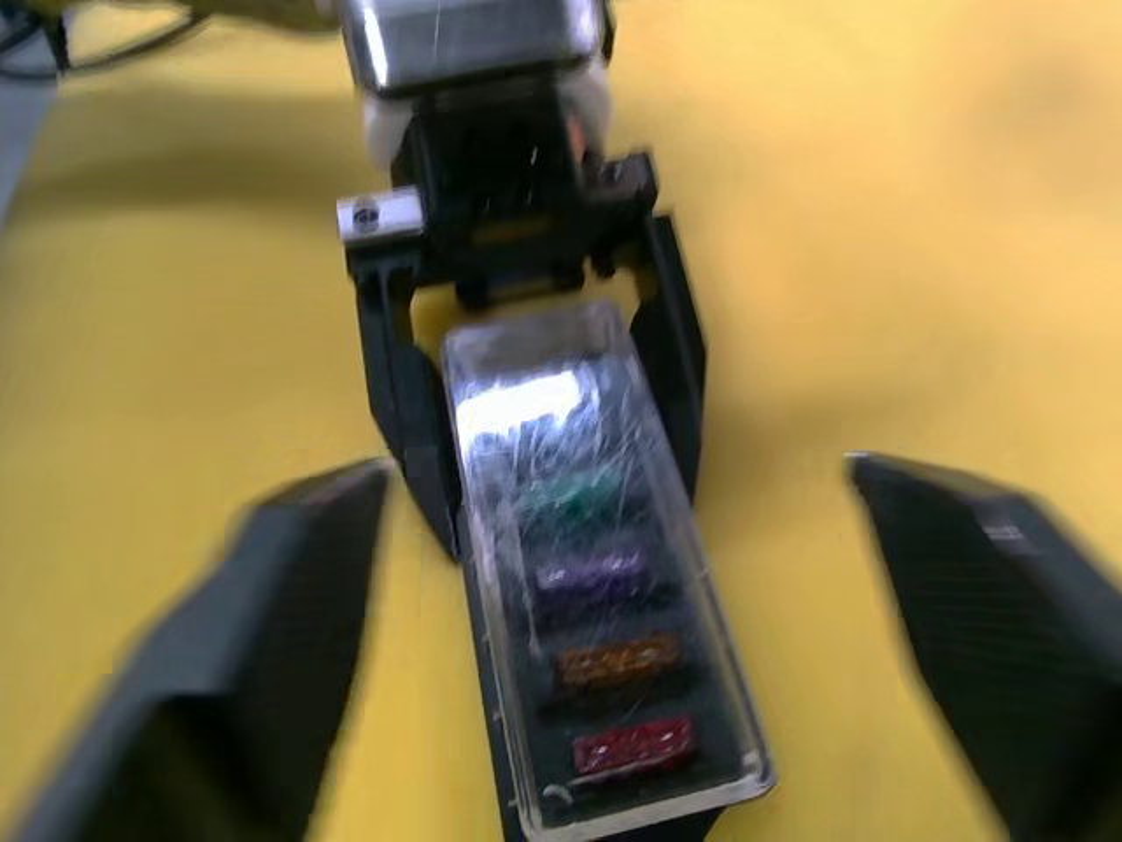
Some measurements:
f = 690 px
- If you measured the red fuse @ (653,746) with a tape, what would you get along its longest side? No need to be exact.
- 2 centimeters.
